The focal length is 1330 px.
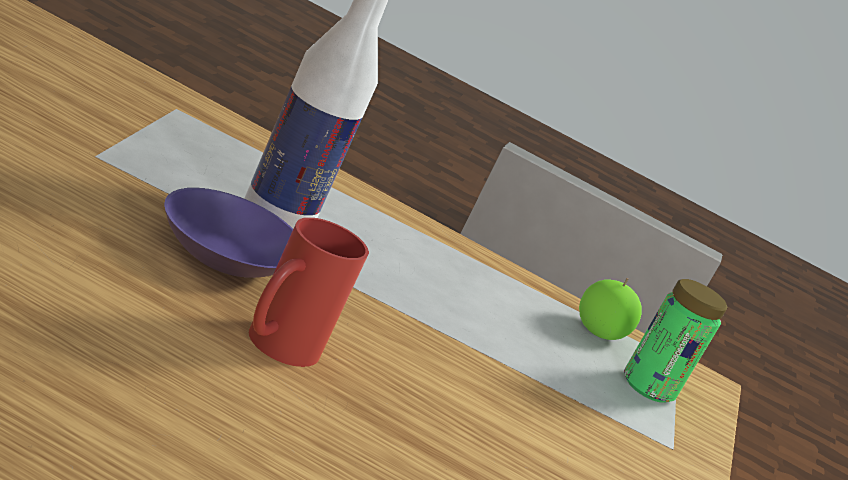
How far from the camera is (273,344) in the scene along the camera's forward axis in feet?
3.70

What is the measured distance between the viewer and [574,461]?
119.9cm

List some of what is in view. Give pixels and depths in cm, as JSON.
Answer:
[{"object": "jar", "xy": [675, 341], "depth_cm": 135.6}, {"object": "bowl", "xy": [227, 231], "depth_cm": 129.5}]

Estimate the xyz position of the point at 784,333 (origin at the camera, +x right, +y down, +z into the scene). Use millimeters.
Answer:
(1304, 338, 4801)

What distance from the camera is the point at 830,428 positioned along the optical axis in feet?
13.73

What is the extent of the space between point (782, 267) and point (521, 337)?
4371mm

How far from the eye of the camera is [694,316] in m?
1.35

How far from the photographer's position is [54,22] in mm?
1617

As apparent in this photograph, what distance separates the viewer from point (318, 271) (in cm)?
109.8

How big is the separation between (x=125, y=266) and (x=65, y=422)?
0.833 feet

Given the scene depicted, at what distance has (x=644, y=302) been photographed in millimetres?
4047

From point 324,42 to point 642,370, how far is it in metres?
0.47

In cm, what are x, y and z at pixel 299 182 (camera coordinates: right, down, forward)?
(-12.2, -5.6, 129.9)

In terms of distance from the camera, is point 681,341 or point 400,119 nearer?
point 681,341

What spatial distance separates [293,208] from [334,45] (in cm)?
16.8

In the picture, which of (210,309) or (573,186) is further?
(573,186)

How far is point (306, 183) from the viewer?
1301 mm

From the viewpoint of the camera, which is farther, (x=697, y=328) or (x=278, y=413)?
(x=697, y=328)
